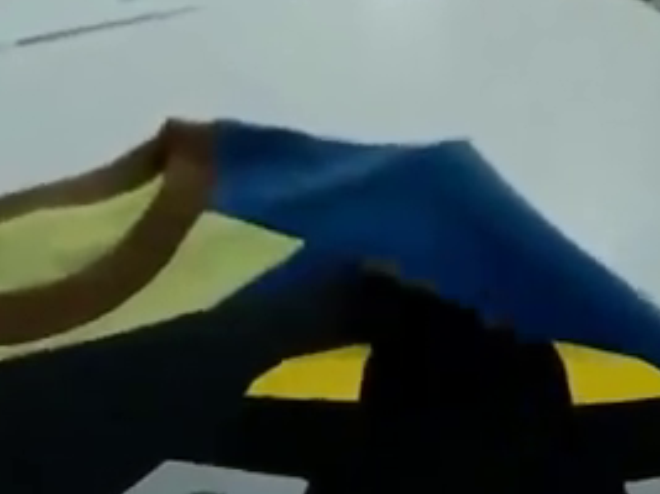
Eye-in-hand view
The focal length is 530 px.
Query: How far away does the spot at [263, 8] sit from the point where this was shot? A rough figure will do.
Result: ~12 in
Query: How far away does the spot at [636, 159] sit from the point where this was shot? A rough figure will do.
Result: ~9 in
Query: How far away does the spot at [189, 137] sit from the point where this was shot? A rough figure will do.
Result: ~8 in
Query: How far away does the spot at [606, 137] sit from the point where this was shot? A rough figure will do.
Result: ~9 in
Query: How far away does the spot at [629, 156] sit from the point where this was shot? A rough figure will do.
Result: ~9 in
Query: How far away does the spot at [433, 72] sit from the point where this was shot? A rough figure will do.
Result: ~10 in
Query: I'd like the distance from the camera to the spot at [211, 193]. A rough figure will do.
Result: ~7 in
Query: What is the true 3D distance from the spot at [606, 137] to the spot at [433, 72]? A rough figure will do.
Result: ~4 in
